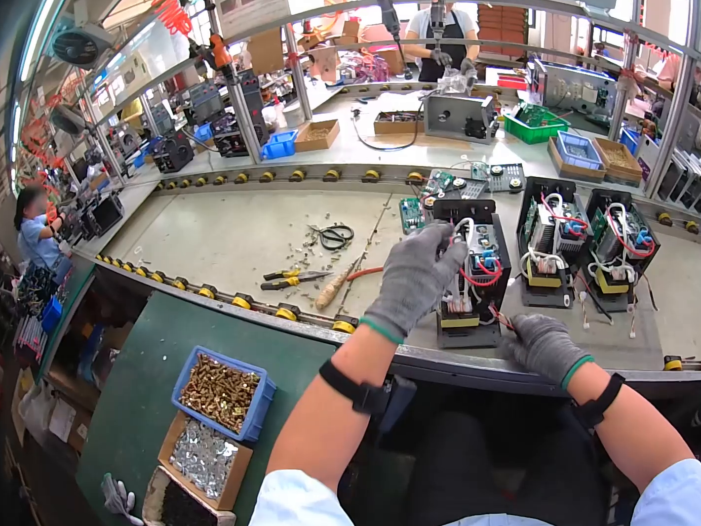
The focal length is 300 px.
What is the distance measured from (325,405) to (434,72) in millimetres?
1809

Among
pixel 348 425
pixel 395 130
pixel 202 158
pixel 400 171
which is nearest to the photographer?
pixel 348 425

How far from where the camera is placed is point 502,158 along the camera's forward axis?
98.9cm

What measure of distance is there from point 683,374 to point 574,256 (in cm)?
35.5

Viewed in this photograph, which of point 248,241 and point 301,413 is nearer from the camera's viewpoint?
point 301,413

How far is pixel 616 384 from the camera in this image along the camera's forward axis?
0.836 ft

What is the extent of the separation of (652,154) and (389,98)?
1.354 meters

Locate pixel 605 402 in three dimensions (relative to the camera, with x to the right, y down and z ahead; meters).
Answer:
(0.317, 0.182, 0.252)

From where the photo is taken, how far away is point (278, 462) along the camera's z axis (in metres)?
0.277

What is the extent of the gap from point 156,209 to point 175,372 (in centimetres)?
107.5

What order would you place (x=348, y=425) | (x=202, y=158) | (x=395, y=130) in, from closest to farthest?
(x=348, y=425)
(x=395, y=130)
(x=202, y=158)

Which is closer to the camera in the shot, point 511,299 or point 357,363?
point 357,363

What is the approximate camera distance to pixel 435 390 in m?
0.635

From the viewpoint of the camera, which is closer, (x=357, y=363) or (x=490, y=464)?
(x=357, y=363)

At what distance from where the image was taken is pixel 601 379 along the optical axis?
27.1cm

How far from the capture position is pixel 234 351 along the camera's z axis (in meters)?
0.591

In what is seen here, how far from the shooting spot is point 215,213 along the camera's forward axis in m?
1.163

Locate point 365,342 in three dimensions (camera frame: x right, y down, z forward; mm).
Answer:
(14, 86, 322)

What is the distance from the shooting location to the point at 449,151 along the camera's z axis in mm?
970

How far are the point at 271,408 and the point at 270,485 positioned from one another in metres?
0.254

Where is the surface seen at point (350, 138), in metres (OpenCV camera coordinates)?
(-0.014, -0.493, 1.143)

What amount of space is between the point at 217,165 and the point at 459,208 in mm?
1265

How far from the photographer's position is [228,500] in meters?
0.363
